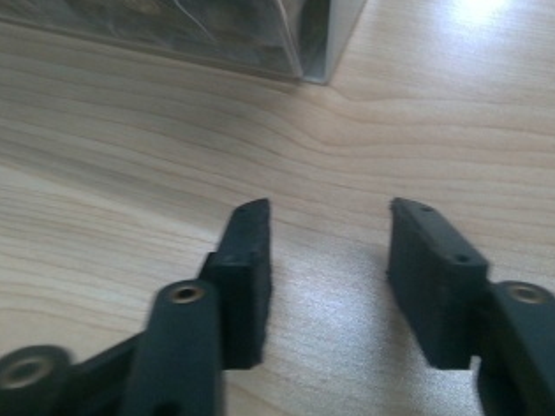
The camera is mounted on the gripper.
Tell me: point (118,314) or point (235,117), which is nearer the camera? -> For point (118,314) versus point (235,117), closer to the camera is point (118,314).
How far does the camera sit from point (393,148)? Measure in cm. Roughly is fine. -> Point (393,148) has a depth from the camera of 14 centimeters.
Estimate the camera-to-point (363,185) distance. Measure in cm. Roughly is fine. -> Point (363,185) has a depth from the camera of 13 centimeters.
